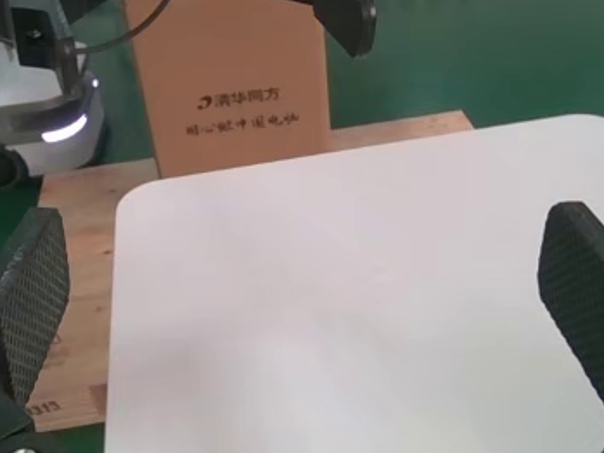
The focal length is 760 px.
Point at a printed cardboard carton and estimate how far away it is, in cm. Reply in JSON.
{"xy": [234, 94], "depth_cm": 146.4}
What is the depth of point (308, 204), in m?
0.748
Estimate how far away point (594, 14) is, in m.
2.336
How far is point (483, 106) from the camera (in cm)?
198.5
